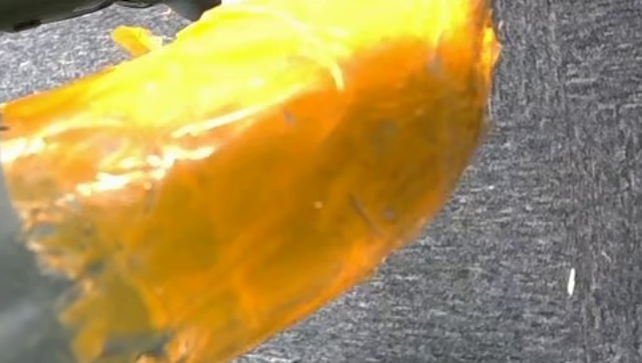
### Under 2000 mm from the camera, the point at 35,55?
yep

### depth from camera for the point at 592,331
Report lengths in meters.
0.638 m.

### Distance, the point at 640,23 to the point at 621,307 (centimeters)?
30.9 cm or so.

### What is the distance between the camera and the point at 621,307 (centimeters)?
The point at 621,307 sits about 63.0 cm away.

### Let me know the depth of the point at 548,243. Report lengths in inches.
26.1 in, roughly.

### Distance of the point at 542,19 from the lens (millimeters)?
690 mm or so.

